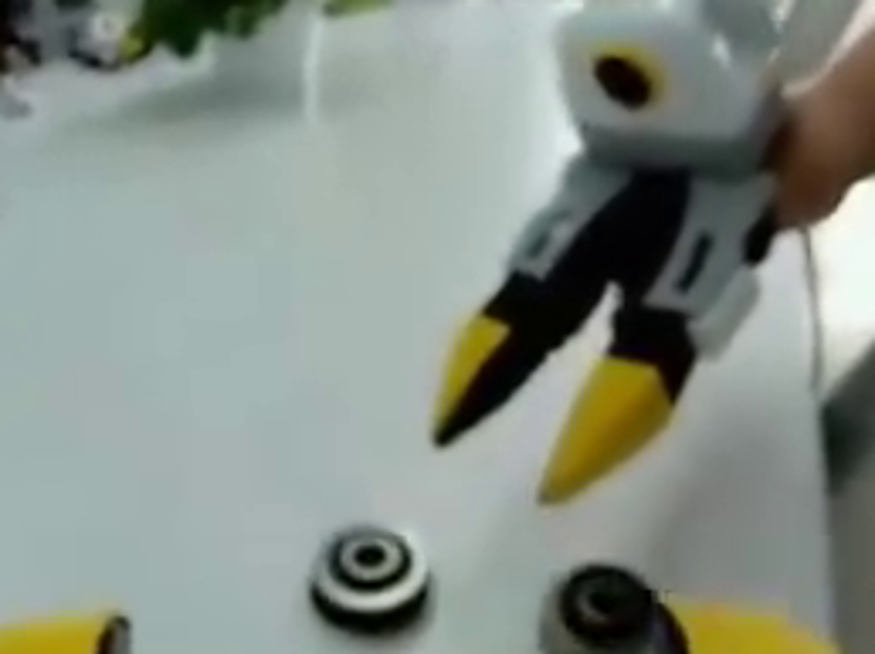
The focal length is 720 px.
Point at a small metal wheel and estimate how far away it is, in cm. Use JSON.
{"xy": [371, 587], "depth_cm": 23.3}
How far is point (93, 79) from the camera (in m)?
1.071
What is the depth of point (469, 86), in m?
0.900
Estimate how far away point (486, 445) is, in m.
0.322
